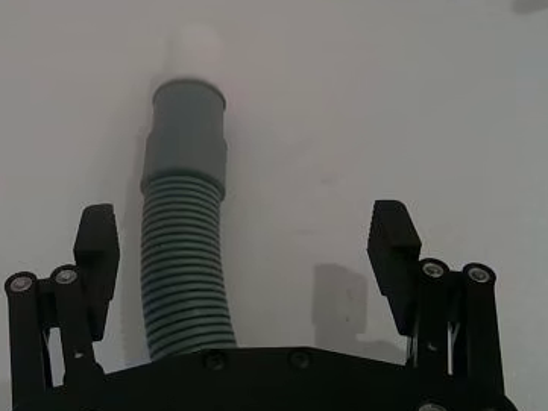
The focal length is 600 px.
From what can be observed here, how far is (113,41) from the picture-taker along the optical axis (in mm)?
284

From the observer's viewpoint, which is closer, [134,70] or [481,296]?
[481,296]

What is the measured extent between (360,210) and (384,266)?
0.060 meters

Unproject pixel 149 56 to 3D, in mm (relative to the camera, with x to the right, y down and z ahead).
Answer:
(-59, -70, 275)

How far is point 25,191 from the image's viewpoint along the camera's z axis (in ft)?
0.821

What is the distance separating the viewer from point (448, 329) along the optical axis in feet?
0.463

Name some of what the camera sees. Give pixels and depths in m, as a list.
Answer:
- pipe (187, 273): 0.185 m

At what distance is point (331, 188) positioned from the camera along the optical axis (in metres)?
0.227

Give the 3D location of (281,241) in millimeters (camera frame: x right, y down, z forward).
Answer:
(2, 13, 221)

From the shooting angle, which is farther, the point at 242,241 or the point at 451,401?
the point at 242,241

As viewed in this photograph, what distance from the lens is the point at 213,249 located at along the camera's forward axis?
195 mm

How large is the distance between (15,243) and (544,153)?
20.6cm

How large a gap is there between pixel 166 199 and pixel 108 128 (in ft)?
0.256

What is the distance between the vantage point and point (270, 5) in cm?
27.5

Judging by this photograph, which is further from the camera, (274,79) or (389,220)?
(274,79)

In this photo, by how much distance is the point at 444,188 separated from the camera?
220 mm

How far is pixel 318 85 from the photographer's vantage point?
250 mm

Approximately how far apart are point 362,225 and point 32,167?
5.69 inches
